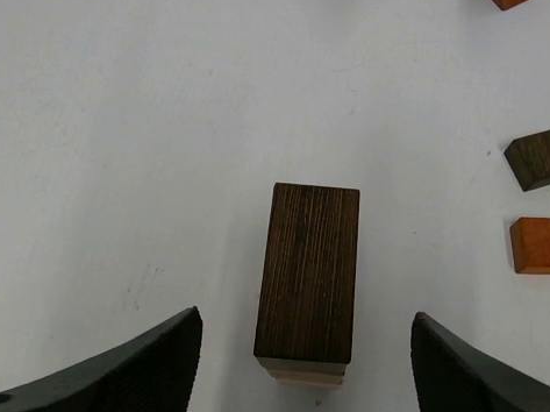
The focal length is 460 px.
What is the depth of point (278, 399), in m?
0.233
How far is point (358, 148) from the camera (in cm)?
28.3
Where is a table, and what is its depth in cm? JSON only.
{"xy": [126, 126], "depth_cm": 28.2}
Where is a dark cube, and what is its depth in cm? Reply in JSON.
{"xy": [540, 160], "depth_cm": 26.9}
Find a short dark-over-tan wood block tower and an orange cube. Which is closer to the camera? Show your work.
Short dark-over-tan wood block tower: pixel (309, 270), depth ≈ 14.6 cm
Orange cube: pixel (544, 244), depth ≈ 25.1 cm
Compare the depths: 14.6 < 25.1
Closer: short dark-over-tan wood block tower
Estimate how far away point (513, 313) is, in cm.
25.2
